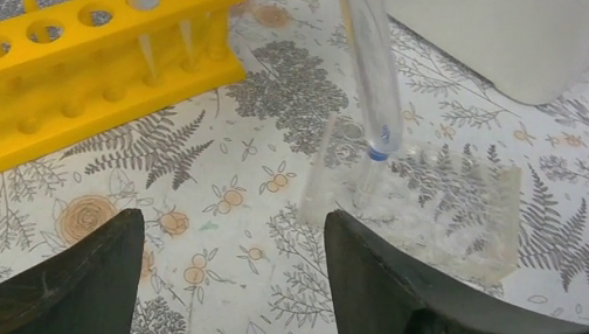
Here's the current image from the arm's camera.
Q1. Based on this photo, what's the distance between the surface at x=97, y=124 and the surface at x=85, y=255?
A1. 10.8 inches.

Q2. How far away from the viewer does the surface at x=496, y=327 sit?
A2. 2.7 inches.

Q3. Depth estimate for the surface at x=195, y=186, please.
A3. 13.8 inches.

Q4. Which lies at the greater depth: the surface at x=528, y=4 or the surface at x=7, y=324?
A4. The surface at x=528, y=4.

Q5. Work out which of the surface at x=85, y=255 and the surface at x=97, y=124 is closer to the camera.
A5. The surface at x=85, y=255.

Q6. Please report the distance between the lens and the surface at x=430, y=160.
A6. 15.4 inches.

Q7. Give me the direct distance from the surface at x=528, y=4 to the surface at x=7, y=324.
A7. 15.3 inches.

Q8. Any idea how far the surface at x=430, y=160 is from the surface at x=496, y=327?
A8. 13.0 inches.

